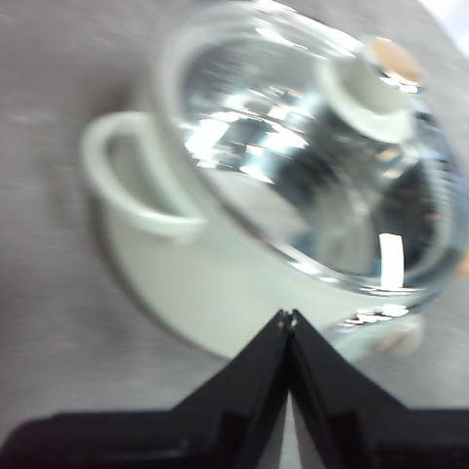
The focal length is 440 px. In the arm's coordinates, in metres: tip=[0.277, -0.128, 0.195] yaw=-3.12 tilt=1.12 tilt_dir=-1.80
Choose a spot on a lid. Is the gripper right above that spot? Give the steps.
Lid: at (320, 165)
Going straight down, the gripper lands at: (142, 466)
Gap right in the picture ≈ 0.099 m
Gap up in the picture ≈ 0.254 m
Picture right, in the arm's axes = (cos(yaw), sin(yaw)) = (cos(-3.12), sin(-3.12)) = (-1.000, -0.022)
Picture up, in the arm's axes = (-sin(yaw), cos(yaw)) = (0.022, -1.000)
Move = gap right × picture right + gap up × picture up = 0.099 × (-1.000, -0.022) + 0.254 × (0.022, -1.000) = (-0.093, -0.256) m
Target = tip + move = (0.277, -0.128) + (-0.093, -0.256) = (0.184, -0.384) m
Length of the move = √((-0.093)² + (-0.256)²) = 0.272 m
Lined up (within 0.02 m)? 0.272 ≥ 0.02, so no
